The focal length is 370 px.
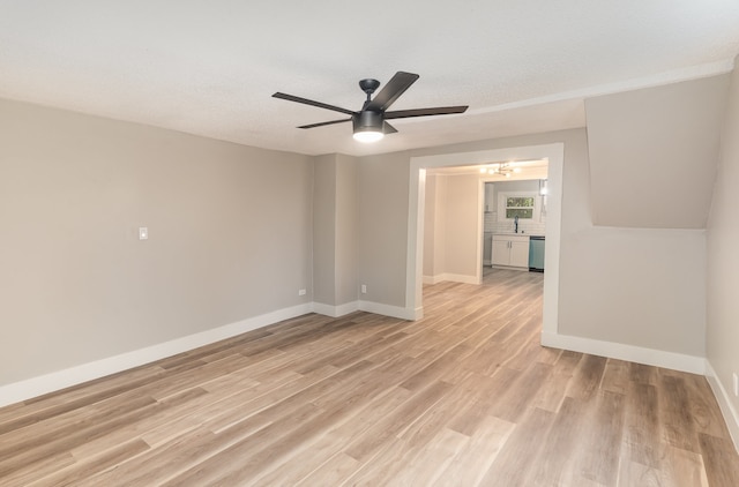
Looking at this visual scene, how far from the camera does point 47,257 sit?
3035 mm

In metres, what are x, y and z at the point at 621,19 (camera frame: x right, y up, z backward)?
(1.17, 1.04, -1.72)

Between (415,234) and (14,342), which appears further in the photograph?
(415,234)

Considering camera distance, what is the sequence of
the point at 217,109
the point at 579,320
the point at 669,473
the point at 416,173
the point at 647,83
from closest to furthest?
the point at 669,473, the point at 647,83, the point at 217,109, the point at 579,320, the point at 416,173

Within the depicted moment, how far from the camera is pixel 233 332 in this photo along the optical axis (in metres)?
4.46

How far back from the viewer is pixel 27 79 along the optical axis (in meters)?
2.44

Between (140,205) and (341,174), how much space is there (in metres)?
2.50

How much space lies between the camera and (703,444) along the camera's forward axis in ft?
7.56

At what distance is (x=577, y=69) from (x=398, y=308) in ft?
11.9

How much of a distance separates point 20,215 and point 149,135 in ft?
4.08

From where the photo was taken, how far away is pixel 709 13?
168cm

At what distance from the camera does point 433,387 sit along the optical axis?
3.13 m

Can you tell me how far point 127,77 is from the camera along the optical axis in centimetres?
244

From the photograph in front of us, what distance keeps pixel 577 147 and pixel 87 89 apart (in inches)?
167

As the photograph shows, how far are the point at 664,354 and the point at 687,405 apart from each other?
2.73 feet

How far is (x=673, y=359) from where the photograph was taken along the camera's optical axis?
3.46m

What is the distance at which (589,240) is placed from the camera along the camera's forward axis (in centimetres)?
378

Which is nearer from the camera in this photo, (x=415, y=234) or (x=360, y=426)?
(x=360, y=426)

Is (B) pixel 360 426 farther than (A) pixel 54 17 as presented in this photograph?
Yes

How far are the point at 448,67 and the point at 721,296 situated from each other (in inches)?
102

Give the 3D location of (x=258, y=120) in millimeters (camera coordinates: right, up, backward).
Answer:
(-1030, 1137, -3443)

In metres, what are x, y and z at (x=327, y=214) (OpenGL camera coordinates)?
(-0.59, 0.42, -5.25)

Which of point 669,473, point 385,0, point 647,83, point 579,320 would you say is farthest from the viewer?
point 579,320
